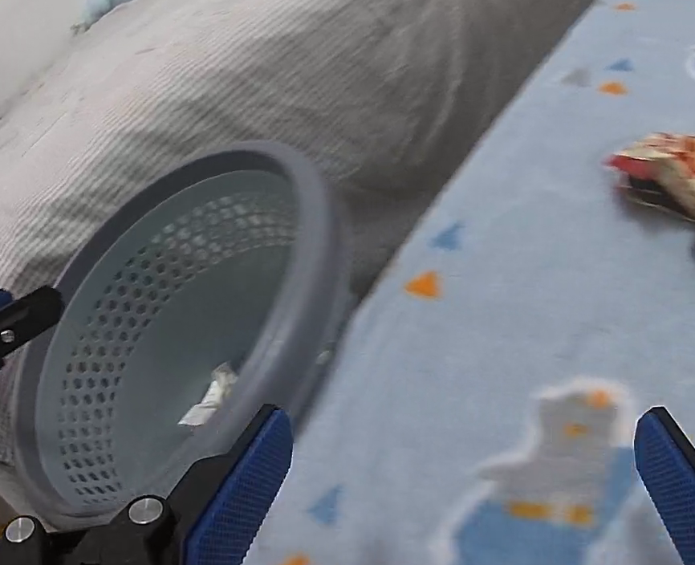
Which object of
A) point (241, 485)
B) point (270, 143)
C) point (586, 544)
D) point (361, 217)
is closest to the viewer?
point (241, 485)

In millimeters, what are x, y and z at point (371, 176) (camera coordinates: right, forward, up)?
(25, 554, 119)

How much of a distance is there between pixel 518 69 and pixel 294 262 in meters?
0.66

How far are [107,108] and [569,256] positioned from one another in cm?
41.4

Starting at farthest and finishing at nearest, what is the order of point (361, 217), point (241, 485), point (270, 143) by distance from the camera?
point (361, 217) → point (270, 143) → point (241, 485)

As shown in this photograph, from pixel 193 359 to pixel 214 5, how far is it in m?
0.40

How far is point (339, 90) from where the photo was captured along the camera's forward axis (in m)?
0.49

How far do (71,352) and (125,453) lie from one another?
8.7 centimetres

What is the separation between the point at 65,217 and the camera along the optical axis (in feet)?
1.19

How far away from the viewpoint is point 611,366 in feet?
0.52

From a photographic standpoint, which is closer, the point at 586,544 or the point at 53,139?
the point at 586,544

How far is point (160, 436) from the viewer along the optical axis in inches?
15.74

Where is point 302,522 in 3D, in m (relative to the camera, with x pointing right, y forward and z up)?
(-0.022, 0.176, -0.092)

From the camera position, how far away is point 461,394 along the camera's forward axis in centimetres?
18.0

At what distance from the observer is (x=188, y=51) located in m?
0.42

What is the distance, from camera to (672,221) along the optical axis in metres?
0.18

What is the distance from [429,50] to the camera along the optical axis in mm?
556

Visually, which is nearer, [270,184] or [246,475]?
[246,475]

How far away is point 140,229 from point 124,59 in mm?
300

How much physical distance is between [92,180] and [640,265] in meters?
0.40

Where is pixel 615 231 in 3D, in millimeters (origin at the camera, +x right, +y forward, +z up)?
(115, 191, 23)

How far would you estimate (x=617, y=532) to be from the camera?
125 mm

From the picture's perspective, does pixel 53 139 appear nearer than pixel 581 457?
No
